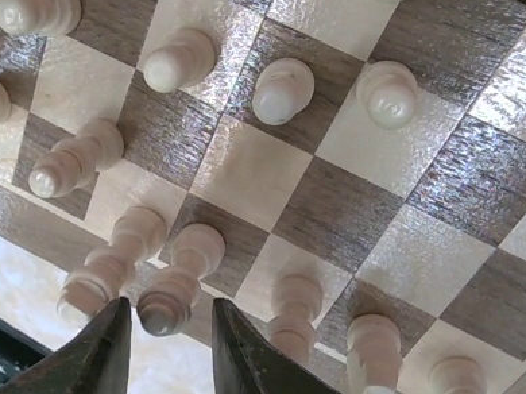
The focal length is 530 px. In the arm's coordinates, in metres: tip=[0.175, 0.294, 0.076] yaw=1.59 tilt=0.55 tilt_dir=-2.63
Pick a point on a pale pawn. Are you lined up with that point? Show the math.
Pale pawn: pixel (165, 305)
Going straight down, the gripper lands at: (171, 310)
Gap right in the image: about 0.000 m
Gap up in the image: about 0.003 m
Image right, in the arm's axes = (cos(yaw), sin(yaw)) = (cos(1.59), sin(1.59)) = (-0.019, 1.000)
Image up, in the arm's axes = (-sin(yaw), cos(yaw)) = (-1.000, -0.019)
Move = gap right * image right + gap up * image up = 0.000 * (-0.019, 1.000) + 0.003 * (-1.000, -0.019) = (-0.003, 0.000) m
Goal = tip + move = (0.175, 0.294) + (-0.003, 0.000) = (0.172, 0.294) m
Length of the move = sqrt((-0.003)^2 + 0.000^2) = 0.003 m
Lined up (within 0.02 m)? 0.003 < 0.02, so yes
